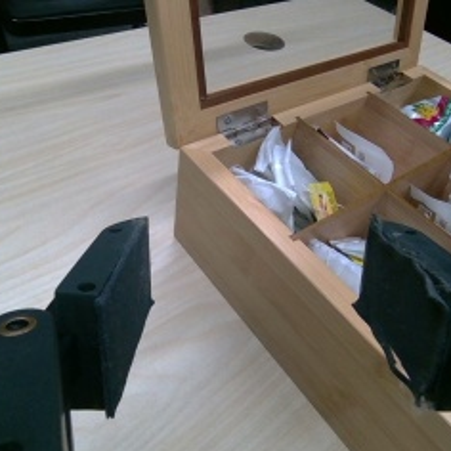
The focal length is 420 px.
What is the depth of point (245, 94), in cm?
23.8
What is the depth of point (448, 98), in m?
0.308
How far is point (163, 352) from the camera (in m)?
0.223
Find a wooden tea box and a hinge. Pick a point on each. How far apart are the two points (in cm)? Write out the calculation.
Wooden tea box: pixel (239, 88), depth ≈ 23.8 cm
Hinge: pixel (245, 125), depth ≈ 24.3 cm
Gap across the image ≈ 2.0 cm
Depth gap = 24.3 - 23.8 = 0.5 cm
Total distance = sqrt(gap across the image^2 + depth gap^2) = sqrt(2.0^2 + 0.5^2) = 2.1 cm
